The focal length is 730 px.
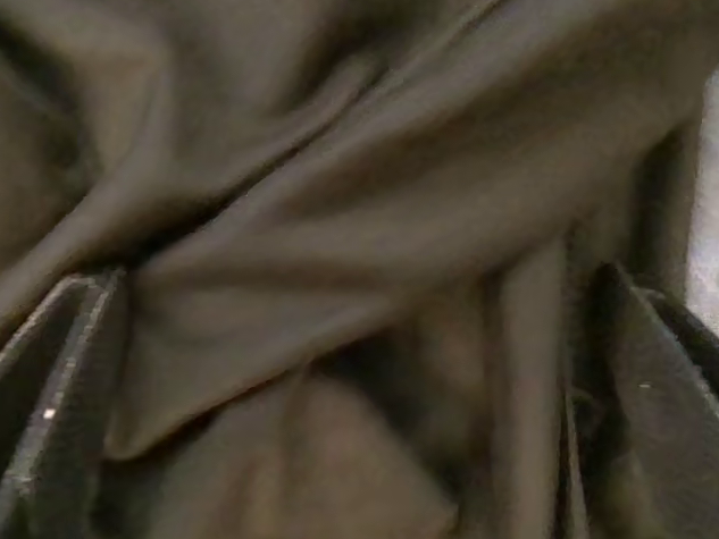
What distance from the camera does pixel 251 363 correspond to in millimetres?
105

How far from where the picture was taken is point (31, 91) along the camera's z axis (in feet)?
0.36

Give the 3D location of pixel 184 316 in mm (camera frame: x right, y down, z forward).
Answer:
(-26, 7, 107)

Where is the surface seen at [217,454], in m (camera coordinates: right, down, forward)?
(-0.022, 0.028, 0.110)

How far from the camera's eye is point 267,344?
0.10 metres

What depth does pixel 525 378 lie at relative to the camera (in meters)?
0.10

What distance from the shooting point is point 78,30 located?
0.344 feet

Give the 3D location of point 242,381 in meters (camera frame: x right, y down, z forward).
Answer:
(-0.017, 0.016, 0.105)

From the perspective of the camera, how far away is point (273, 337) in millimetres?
104

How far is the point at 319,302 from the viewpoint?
0.10 metres

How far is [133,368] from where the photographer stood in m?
0.11

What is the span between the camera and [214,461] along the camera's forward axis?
0.11 m
